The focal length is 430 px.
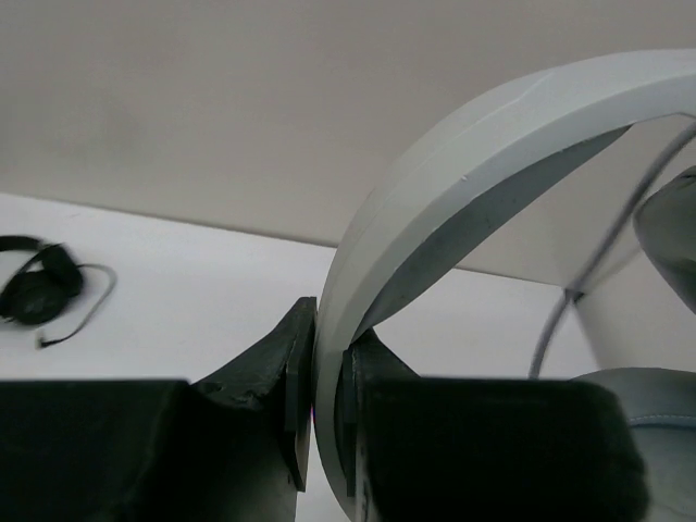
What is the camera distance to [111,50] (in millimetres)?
502

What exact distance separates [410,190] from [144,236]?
0.694 m

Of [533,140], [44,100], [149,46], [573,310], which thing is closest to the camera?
[533,140]

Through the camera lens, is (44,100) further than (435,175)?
Yes

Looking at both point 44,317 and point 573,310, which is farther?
point 573,310

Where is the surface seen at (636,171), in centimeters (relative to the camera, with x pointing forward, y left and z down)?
(67.4, -46.1, -15.0)

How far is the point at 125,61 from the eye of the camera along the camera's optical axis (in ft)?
1.684

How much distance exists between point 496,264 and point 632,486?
0.878 m

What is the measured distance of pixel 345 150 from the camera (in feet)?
2.061

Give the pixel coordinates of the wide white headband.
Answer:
(457, 163)

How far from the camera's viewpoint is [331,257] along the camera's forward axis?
2.589 feet

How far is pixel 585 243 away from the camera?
81.6 cm

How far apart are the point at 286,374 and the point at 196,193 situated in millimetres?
661

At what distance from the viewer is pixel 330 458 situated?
4.41 inches

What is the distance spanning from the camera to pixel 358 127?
598mm

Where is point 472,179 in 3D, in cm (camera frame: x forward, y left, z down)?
(8.5, -2.5, -1.7)

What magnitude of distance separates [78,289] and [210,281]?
181 millimetres

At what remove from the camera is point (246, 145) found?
24.27 inches
